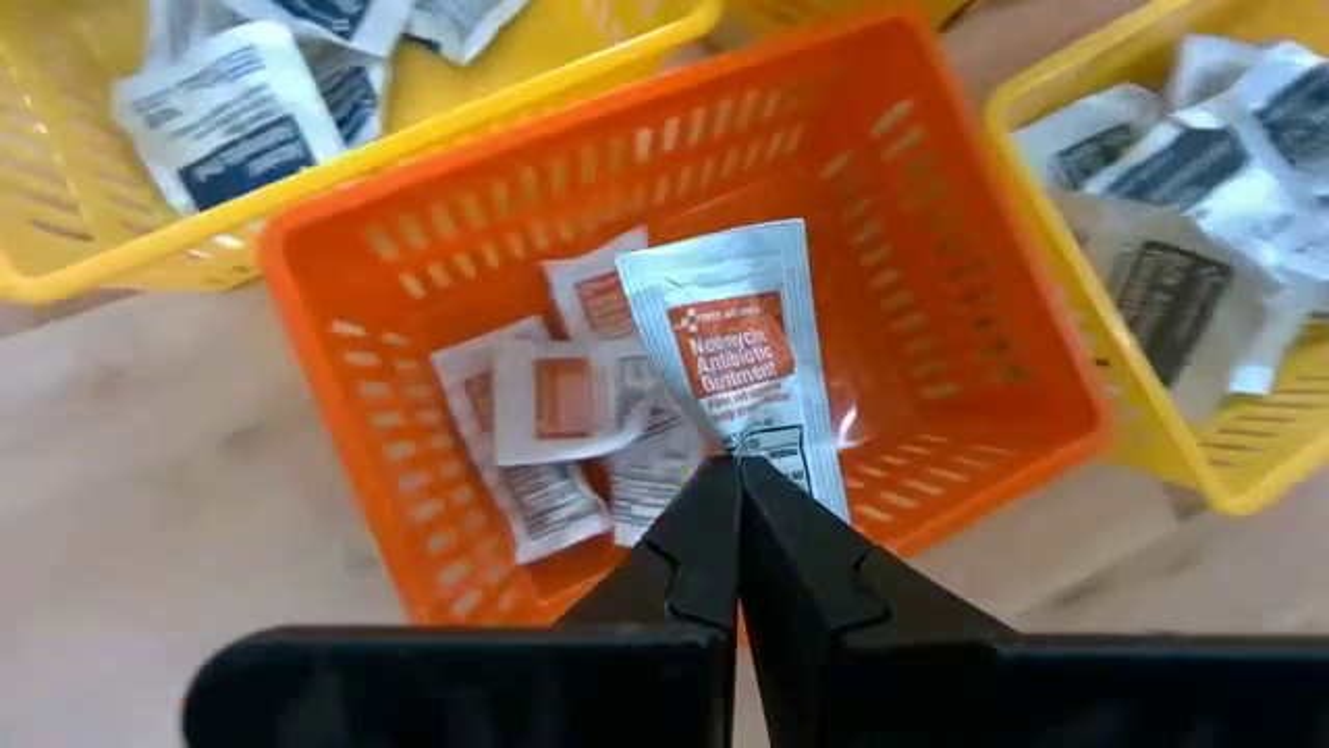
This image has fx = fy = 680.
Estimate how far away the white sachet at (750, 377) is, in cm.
11.3
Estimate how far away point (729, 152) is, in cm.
18.0
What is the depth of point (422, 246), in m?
0.154
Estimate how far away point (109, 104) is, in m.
0.168
